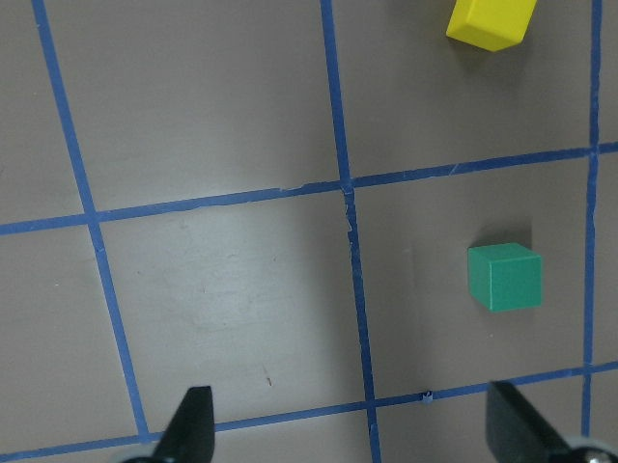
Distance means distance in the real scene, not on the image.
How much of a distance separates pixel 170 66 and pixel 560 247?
0.411 metres

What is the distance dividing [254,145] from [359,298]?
183mm

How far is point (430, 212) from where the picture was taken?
1.421ft

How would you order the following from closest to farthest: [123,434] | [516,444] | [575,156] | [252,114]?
[516,444]
[252,114]
[575,156]
[123,434]

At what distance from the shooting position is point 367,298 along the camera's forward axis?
17.72 inches

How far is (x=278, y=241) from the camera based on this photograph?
16.96 inches

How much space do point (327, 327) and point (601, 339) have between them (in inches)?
11.62

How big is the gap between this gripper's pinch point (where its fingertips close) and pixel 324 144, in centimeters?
28.7

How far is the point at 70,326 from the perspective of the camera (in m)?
0.438

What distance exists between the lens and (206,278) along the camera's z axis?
435 mm

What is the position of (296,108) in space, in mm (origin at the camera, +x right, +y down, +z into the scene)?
(-15, -110, 403)

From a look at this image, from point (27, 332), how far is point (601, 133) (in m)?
0.588

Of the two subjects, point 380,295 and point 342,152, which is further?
point 380,295

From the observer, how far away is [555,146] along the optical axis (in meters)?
0.425

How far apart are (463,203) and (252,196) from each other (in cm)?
20.3

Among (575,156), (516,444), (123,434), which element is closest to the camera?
(516,444)

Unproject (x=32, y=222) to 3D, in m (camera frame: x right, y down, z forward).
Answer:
(-0.260, -0.008, 0.412)

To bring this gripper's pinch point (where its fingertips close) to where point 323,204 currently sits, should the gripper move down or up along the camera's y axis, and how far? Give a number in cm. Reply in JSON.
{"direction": "up", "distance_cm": 8.4}

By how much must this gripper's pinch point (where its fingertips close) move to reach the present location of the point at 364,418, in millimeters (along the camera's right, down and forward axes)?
(43, 144, 322)

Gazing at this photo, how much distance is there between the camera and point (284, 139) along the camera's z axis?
0.409 m

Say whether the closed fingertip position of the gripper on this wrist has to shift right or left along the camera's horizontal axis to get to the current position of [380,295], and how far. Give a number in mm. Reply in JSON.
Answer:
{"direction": "right", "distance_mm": 56}

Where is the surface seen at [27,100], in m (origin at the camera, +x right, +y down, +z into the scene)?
(-0.249, -0.113, 0.387)

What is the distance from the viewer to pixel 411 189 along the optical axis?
1.401 feet

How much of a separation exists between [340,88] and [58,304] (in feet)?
1.109

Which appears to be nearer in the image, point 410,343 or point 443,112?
point 443,112

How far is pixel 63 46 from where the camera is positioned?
379 millimetres

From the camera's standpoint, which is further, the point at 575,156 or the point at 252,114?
the point at 575,156
